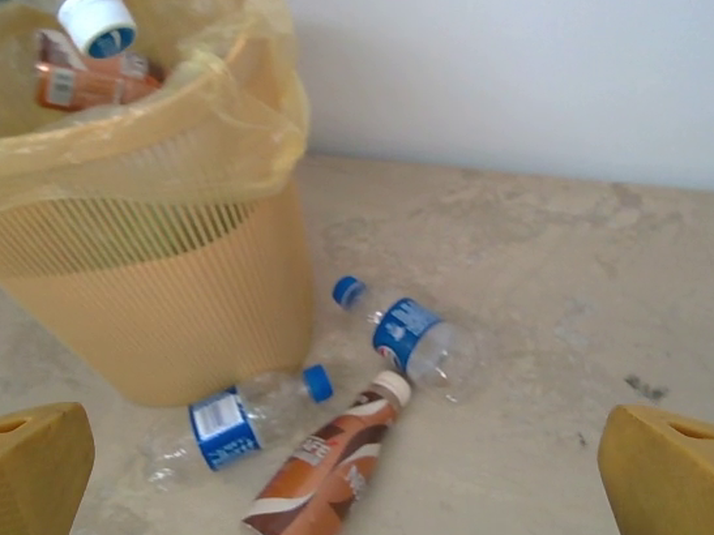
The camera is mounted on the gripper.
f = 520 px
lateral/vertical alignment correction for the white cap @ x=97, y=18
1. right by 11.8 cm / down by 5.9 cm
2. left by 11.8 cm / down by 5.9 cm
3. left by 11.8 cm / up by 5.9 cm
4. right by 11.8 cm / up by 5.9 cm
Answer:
3
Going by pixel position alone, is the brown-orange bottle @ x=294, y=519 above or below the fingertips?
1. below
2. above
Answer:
1
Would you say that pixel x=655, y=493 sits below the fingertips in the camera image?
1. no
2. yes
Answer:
2
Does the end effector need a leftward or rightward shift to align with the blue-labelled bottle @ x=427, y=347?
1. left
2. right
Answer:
2
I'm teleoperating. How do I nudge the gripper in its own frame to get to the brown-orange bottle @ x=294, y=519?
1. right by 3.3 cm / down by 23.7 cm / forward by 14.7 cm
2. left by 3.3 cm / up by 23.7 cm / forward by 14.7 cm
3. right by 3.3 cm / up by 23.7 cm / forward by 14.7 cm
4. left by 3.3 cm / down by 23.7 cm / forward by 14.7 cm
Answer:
4
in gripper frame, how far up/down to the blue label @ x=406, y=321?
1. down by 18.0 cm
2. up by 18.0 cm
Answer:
1
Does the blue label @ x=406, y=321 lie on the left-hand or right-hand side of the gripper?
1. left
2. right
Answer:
2
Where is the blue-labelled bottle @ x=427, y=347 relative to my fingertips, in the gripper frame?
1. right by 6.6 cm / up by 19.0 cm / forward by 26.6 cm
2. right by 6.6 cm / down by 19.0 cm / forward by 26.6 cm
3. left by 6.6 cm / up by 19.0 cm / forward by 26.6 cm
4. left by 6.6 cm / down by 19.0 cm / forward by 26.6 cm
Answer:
2
